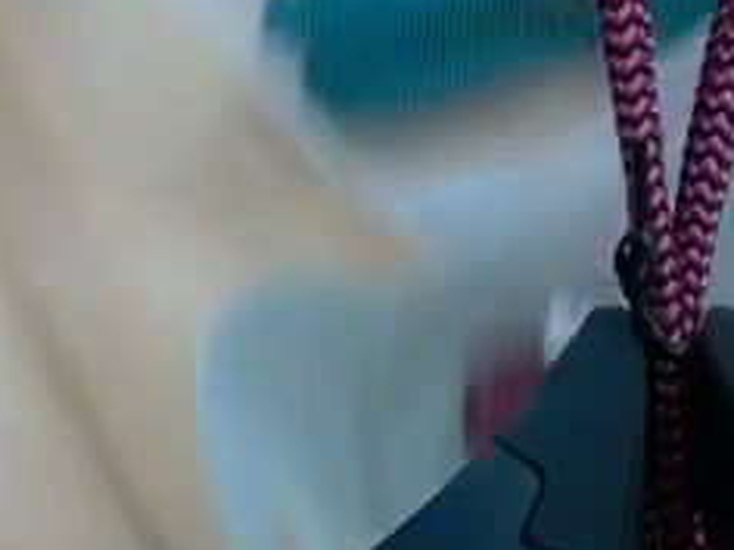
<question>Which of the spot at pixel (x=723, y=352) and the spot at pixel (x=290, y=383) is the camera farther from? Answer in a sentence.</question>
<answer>Of the pair the spot at pixel (x=723, y=352) and the spot at pixel (x=290, y=383), the one farther out is the spot at pixel (x=290, y=383).</answer>
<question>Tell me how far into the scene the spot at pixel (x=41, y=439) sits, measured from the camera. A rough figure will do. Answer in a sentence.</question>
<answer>The camera sees the spot at pixel (x=41, y=439) at a depth of 30 cm.</answer>
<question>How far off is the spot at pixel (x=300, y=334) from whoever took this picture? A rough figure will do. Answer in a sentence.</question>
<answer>The spot at pixel (x=300, y=334) lies at roughly 29 cm from the camera.</answer>
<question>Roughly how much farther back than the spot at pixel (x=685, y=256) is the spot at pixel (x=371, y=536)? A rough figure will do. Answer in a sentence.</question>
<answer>Seen from the camera, the spot at pixel (x=371, y=536) lies further off than the spot at pixel (x=685, y=256) by about 17 cm.</answer>
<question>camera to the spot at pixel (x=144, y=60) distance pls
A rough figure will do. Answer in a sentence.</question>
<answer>The distance between the lens and the spot at pixel (x=144, y=60) is 35 cm.</answer>
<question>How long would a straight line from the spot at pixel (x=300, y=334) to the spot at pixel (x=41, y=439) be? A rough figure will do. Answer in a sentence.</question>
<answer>The actual distance between the spot at pixel (x=300, y=334) and the spot at pixel (x=41, y=439) is close to 7 cm.</answer>
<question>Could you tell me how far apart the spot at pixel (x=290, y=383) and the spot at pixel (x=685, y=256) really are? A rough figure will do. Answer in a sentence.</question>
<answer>The segment joining the spot at pixel (x=290, y=383) and the spot at pixel (x=685, y=256) has a length of 20 cm.</answer>
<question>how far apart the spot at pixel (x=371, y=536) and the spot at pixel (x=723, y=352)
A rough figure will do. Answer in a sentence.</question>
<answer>The vector from the spot at pixel (x=371, y=536) to the spot at pixel (x=723, y=352) has a length of 19 cm.</answer>
